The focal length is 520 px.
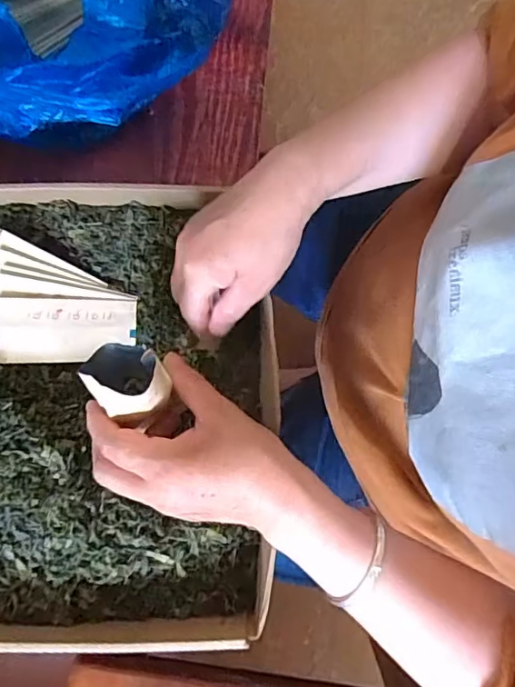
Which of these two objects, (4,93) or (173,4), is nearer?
(4,93)

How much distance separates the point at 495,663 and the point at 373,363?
19.4 cm

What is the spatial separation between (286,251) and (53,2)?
374 mm

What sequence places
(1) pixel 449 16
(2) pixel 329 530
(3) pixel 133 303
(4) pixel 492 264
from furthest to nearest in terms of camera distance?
(1) pixel 449 16
(3) pixel 133 303
(2) pixel 329 530
(4) pixel 492 264

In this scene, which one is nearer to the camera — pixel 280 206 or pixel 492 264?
pixel 492 264

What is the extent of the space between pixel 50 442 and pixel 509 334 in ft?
1.047

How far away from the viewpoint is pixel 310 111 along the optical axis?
3.596 feet

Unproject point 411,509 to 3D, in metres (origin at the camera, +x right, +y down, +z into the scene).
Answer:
(0.128, 0.133, 0.439)

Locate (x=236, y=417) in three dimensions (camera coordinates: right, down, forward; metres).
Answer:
(-0.014, 0.045, 0.347)

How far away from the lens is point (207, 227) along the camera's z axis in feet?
1.099

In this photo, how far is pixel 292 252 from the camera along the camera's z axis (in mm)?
340

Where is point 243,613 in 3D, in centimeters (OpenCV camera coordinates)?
(-0.9, 19.0, 38.8)

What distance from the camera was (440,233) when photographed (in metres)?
0.304

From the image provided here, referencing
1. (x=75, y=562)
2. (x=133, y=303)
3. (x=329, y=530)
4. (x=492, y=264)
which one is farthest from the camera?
(x=133, y=303)

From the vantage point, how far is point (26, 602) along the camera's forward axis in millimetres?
379

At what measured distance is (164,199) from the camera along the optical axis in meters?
0.411

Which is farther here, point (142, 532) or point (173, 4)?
point (173, 4)

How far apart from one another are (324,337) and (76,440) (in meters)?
0.236

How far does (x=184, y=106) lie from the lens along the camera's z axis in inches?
19.50

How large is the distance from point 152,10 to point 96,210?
0.705 feet

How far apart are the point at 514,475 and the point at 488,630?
125 mm

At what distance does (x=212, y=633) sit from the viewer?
0.362 meters

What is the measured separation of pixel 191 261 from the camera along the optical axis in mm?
337
